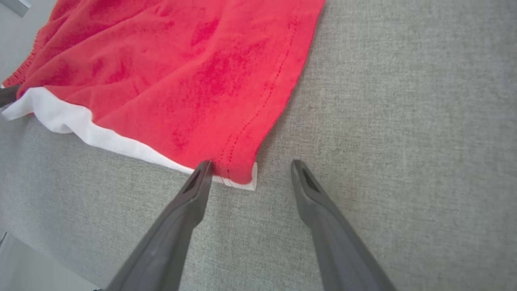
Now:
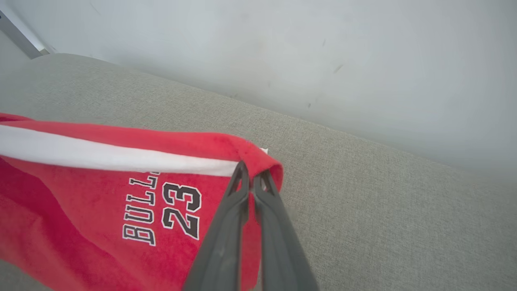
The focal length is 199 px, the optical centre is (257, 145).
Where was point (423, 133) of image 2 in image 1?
out of view
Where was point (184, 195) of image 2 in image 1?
out of view
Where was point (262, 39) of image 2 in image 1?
out of view
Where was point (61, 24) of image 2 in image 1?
out of view
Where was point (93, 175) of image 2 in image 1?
out of view
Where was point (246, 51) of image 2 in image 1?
out of view
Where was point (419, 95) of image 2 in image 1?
out of view
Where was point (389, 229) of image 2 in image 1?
out of view
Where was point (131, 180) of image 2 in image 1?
out of view
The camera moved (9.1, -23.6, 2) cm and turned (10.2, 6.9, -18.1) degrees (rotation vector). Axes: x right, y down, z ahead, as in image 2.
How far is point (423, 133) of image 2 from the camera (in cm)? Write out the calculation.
In image 1: out of view, so can't triangulate
Depth ≈ 32.1 cm
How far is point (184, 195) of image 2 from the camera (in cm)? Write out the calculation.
In image 1: out of view, so can't triangulate
Depth ≈ 13.6 cm
